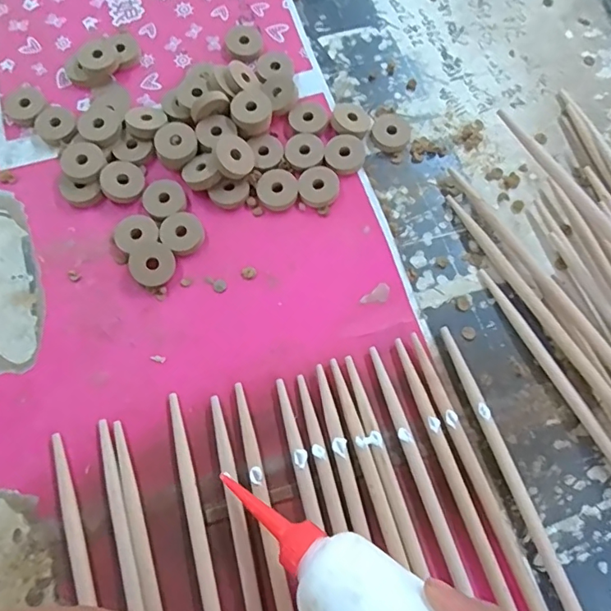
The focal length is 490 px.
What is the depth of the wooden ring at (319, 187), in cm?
42.4
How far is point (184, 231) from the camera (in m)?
0.402
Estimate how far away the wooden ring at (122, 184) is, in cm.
41.2
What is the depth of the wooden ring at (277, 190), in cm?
42.2
